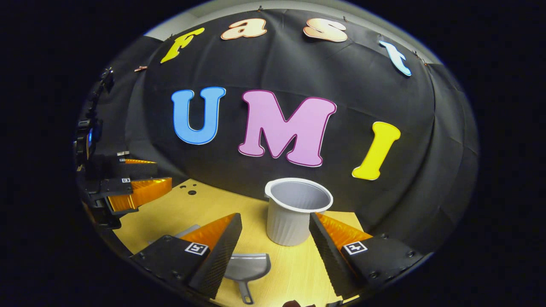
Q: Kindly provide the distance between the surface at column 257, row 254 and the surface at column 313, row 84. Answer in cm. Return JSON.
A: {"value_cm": 71.5}
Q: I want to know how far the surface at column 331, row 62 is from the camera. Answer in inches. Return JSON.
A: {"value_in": 14.4}
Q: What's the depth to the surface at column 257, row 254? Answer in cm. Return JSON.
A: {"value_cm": 35.4}
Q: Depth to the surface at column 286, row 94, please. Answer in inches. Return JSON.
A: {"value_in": 17.8}
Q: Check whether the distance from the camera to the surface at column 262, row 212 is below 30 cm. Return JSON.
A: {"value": false}
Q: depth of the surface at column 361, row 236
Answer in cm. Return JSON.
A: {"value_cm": 7.8}
